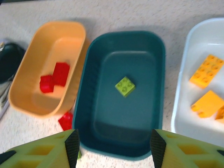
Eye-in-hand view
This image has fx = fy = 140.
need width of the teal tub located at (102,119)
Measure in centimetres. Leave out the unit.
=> 16.2
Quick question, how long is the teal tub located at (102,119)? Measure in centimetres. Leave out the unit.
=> 24.4
